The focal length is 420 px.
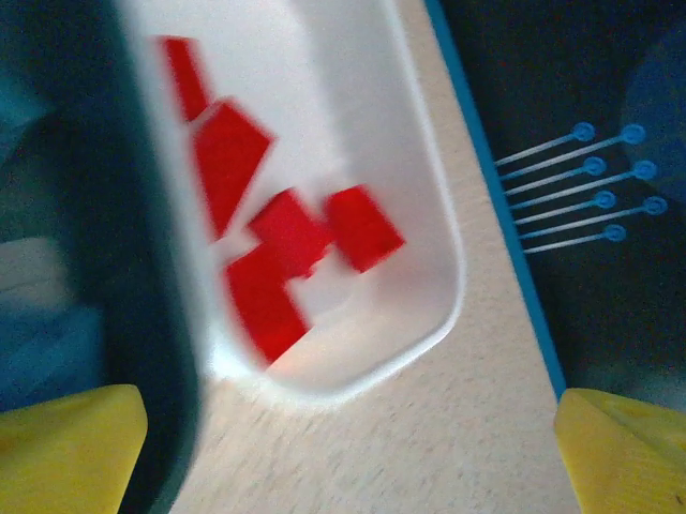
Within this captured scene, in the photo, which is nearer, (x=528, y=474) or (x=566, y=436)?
(x=566, y=436)

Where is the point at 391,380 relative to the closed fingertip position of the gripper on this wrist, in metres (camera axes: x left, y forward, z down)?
(-0.031, 0.185, 0.049)

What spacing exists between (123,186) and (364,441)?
7.72 inches

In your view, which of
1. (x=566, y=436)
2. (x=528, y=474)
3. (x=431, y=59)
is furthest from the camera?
(x=431, y=59)

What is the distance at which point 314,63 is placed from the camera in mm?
277

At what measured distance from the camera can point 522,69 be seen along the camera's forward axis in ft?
1.46

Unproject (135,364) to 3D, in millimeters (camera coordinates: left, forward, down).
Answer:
(72, 143, 37)

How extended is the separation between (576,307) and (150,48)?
0.50 m

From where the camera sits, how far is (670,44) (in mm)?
366

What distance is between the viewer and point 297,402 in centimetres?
14.8

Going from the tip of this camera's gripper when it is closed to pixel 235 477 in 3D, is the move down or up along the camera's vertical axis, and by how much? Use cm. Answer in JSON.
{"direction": "down", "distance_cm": 6.8}

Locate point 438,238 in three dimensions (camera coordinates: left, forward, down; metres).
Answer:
(-0.057, 0.249, -0.011)

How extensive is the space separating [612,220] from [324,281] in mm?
349

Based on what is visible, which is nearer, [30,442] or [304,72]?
[30,442]

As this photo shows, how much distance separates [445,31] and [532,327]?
348mm

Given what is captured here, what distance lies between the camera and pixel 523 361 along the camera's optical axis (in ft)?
1.39

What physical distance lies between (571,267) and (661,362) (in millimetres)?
132

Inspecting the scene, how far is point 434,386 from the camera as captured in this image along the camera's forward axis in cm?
31.0

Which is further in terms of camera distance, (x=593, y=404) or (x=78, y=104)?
(x=78, y=104)

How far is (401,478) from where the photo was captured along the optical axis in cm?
26.6

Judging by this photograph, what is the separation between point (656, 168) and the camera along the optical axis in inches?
15.60

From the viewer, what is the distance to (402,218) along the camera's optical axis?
0.26 meters

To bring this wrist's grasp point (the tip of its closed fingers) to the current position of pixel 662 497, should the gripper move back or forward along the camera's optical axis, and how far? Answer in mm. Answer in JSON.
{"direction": "back", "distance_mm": 30}

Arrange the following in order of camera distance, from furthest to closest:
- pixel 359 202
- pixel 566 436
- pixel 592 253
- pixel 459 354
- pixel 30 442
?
1. pixel 592 253
2. pixel 459 354
3. pixel 359 202
4. pixel 566 436
5. pixel 30 442

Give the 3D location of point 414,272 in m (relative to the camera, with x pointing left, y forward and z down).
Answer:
(-0.044, 0.257, 0.010)

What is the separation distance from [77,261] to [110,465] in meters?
0.10

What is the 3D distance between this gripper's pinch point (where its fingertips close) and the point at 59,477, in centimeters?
5.4
